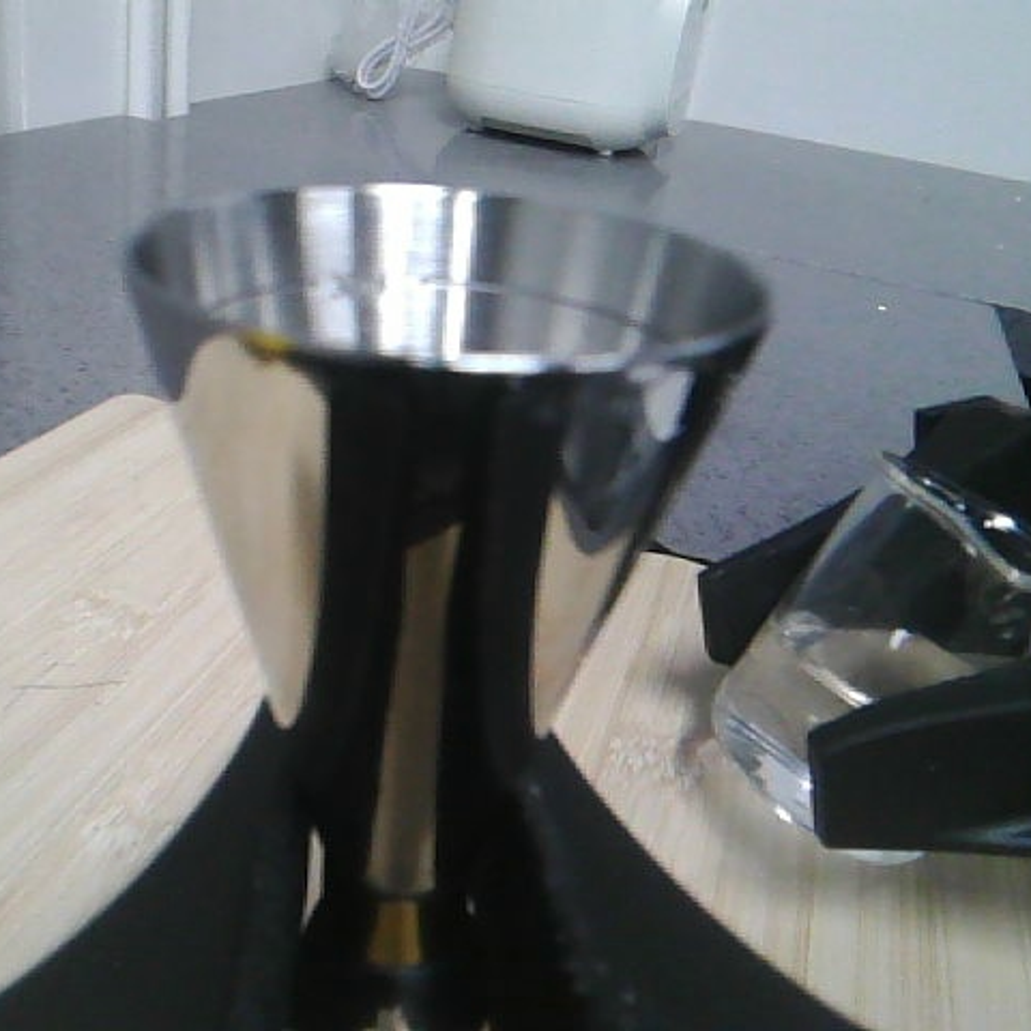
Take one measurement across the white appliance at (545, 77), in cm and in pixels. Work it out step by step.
Real size ~ 20.8 cm
Edges: (449, 77), (690, 77)
Apparent size = 690 - 449 = 241 px
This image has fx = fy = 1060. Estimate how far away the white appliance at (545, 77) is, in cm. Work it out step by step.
Distance from the camera = focal length * real size / apparent size = 1060 * 20.8 / 241 = 91.5 cm
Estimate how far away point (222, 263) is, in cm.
9.6
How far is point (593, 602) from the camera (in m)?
0.075
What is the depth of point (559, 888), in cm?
7.2
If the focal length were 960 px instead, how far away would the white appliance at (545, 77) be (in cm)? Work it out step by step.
Distance from the camera = focal length * real size / apparent size = 960 * 20.8 / 241 = 82.9 cm
